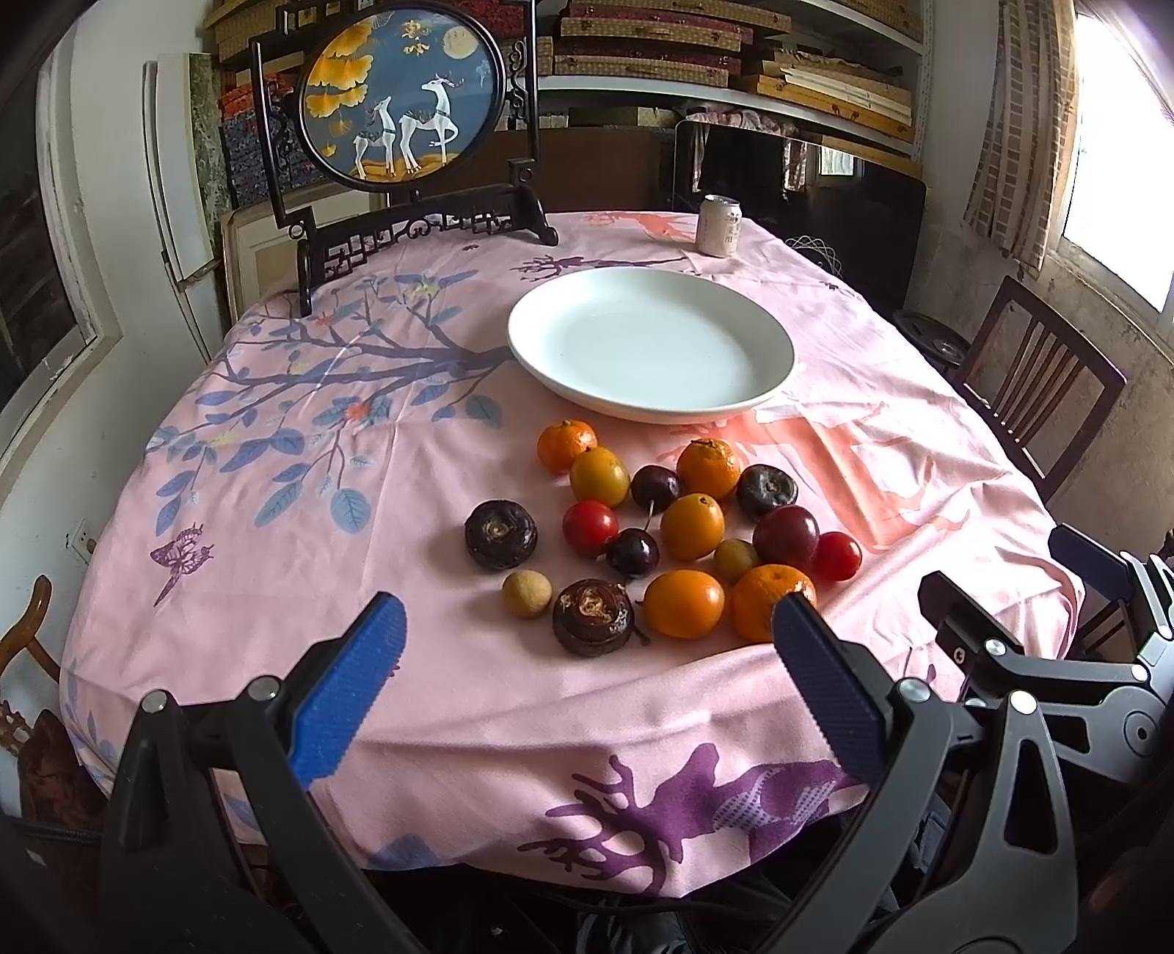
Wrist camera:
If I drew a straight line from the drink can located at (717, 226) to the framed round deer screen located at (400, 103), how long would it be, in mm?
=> ~489 mm.
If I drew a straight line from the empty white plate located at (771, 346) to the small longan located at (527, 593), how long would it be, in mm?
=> ~313 mm.
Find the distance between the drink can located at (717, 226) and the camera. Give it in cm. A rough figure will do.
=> ~58 cm.
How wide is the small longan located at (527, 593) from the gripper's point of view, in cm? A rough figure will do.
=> ~3 cm.
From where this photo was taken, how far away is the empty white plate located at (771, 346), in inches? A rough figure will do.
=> ~15 in.
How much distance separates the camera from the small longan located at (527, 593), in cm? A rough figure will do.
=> ~22 cm.
